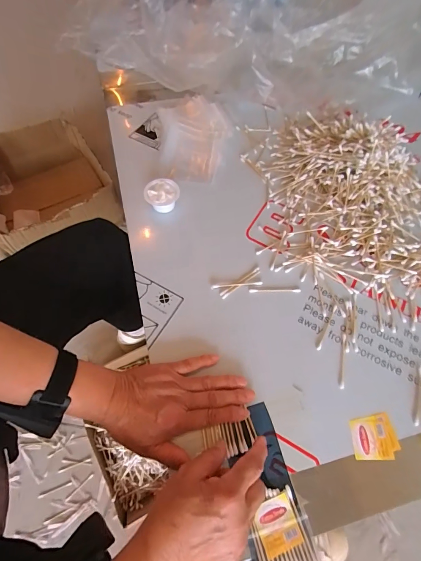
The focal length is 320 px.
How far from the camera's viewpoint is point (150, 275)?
0.454m

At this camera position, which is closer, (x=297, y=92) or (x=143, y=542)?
(x=143, y=542)

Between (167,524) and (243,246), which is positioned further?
(243,246)

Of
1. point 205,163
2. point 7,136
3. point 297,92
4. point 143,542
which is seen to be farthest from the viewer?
point 7,136

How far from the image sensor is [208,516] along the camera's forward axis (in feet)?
0.878

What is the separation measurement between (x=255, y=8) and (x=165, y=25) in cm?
19.4

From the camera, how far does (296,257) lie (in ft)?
1.532

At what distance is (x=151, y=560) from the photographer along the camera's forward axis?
250 mm

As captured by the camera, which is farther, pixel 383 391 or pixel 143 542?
pixel 383 391

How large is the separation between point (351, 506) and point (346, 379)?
13.1cm

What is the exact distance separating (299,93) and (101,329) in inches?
27.97

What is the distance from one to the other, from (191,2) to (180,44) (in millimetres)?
120

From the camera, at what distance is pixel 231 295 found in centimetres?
43.9

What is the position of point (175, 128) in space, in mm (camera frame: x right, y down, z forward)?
(-64, -273, 574)

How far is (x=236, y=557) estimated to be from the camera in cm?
27.2

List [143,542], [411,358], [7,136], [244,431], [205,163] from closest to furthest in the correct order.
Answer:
[143,542], [244,431], [411,358], [205,163], [7,136]

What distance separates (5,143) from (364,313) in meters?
1.236

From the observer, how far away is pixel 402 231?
485 mm

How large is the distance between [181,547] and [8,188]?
1165 mm

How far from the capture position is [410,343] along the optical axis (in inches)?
16.49

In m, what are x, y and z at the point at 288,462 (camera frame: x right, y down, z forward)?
(0.085, 0.200, 0.350)

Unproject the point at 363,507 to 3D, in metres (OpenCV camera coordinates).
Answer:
(0.159, 0.236, 0.331)

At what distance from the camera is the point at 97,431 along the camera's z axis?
703mm
